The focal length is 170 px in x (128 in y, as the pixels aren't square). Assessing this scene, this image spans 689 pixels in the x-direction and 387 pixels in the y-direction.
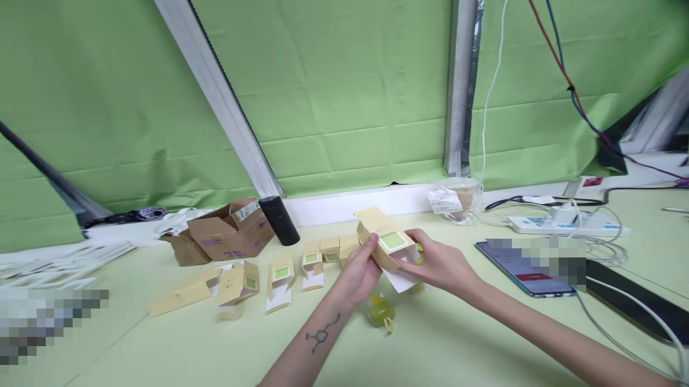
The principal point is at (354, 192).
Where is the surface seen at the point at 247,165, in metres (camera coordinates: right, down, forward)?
(-0.397, -0.131, 0.641)

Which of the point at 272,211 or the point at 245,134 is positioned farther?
the point at 245,134

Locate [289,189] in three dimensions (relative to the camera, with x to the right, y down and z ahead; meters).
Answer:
(-0.287, -0.013, 0.761)

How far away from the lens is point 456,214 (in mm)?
571

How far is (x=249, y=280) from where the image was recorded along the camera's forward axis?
16.66 inches

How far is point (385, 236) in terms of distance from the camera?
271 mm

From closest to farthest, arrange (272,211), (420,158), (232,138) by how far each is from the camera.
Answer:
(272,211) → (232,138) → (420,158)

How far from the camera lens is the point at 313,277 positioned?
424mm

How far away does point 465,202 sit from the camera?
0.565 metres

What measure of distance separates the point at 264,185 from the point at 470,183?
2.381 ft

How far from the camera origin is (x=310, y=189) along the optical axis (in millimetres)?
762

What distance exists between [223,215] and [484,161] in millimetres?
955

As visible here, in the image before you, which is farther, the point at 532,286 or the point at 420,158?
the point at 420,158

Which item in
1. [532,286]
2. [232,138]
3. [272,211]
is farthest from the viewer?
[232,138]

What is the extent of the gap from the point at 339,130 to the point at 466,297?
0.642 m

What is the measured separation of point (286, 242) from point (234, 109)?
1.979 ft

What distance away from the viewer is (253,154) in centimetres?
62.1

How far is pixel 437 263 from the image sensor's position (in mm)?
231

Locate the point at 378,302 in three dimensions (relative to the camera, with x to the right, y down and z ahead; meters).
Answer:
(0.043, 0.263, 0.308)

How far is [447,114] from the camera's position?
60.0 cm

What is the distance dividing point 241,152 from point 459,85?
0.778 metres

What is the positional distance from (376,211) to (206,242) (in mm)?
555
